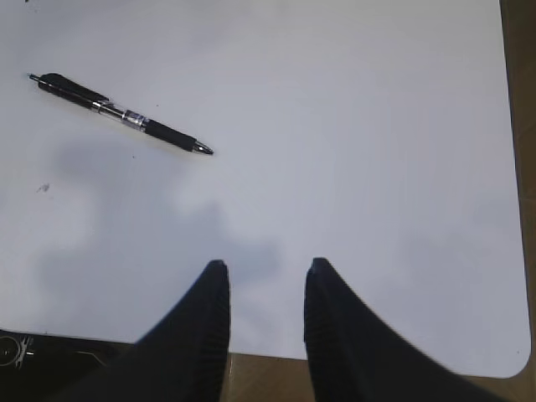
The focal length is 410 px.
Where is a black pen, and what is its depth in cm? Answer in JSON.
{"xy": [53, 83], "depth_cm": 30.8}
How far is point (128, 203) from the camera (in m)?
0.304
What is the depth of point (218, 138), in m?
0.332
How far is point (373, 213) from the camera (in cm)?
34.0
